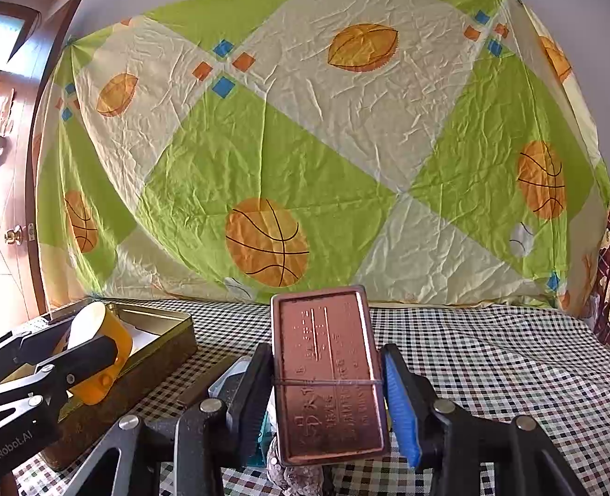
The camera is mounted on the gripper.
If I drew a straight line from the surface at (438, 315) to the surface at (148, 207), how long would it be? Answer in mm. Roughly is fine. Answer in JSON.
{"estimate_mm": 595}

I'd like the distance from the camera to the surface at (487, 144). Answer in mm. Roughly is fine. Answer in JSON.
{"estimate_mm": 420}

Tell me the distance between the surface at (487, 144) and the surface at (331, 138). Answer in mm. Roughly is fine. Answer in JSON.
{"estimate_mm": 286}

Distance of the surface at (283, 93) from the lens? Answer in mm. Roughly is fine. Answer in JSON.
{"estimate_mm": 463}

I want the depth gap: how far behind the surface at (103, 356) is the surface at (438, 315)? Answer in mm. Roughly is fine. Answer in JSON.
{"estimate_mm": 320}

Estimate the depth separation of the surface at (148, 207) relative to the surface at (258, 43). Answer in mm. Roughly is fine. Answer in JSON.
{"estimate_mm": 75}

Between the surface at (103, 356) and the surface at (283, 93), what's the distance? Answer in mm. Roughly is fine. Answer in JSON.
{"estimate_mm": 485}

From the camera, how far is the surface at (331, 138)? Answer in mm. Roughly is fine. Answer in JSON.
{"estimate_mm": 463}

